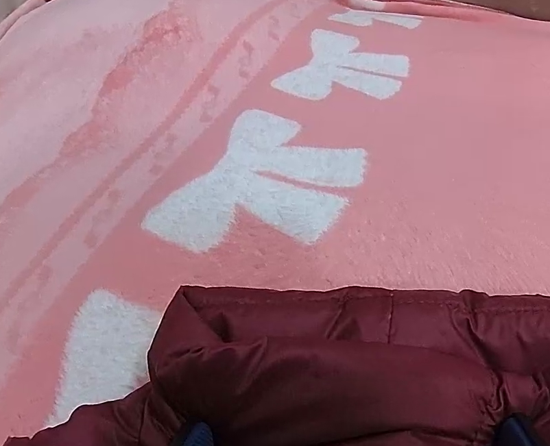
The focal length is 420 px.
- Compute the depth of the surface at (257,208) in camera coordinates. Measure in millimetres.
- 202mm
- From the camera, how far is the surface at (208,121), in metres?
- 0.27m
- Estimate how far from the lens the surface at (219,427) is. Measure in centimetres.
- 11cm
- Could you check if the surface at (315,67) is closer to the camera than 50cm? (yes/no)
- yes
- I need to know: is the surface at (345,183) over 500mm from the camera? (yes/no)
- no
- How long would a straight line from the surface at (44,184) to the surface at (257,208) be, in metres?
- 0.15m
